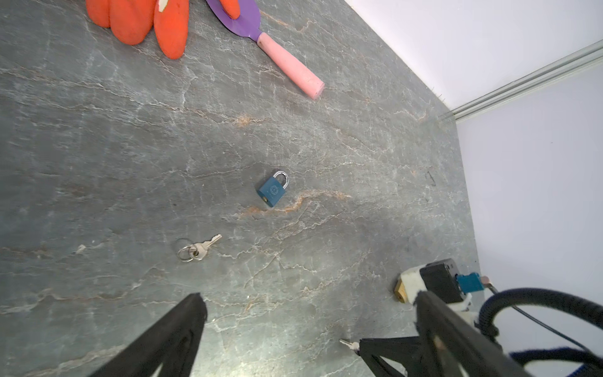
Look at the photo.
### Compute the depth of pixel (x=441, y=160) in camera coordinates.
574 millimetres

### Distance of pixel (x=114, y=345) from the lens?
151 millimetres

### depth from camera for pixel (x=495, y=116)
668 millimetres

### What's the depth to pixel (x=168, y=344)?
72 millimetres

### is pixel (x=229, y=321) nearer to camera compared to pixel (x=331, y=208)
Yes

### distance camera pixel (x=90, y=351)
145 millimetres

